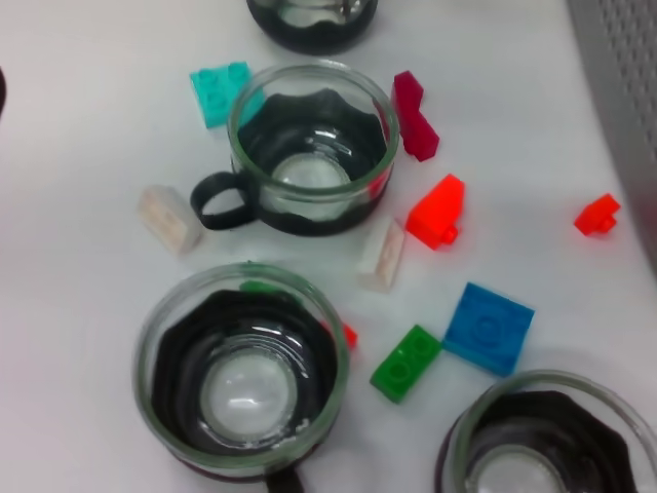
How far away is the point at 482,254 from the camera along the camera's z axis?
300 millimetres

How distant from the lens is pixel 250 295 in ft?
0.808

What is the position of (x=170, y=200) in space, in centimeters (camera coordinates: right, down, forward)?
(-7.7, -2.3, 29.2)

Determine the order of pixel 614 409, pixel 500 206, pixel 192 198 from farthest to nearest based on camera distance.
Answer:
pixel 500 206 → pixel 192 198 → pixel 614 409

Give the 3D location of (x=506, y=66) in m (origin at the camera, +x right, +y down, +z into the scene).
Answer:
(0.099, -0.106, 0.363)

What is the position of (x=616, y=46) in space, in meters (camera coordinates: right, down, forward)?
(0.138, -0.100, 0.309)

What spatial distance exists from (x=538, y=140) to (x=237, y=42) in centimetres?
17.8

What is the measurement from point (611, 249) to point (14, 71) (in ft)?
1.068

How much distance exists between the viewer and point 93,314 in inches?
10.72

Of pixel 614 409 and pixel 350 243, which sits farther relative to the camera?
pixel 350 243

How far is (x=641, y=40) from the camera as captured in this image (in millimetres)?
289

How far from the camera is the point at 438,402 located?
26.2 centimetres

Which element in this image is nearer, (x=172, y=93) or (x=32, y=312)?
(x=32, y=312)

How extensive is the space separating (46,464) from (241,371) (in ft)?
0.265

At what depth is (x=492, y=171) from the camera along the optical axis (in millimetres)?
326

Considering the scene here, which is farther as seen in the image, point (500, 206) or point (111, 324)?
point (500, 206)

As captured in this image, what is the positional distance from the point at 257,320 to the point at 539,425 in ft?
0.386

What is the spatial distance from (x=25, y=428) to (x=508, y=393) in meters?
0.187

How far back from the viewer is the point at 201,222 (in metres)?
0.277

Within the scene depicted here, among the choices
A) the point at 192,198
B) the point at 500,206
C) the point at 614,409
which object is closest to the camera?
the point at 614,409

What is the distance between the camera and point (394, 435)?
25.4 cm

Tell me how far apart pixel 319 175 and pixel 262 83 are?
56 mm

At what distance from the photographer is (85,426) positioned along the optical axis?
24.8 centimetres
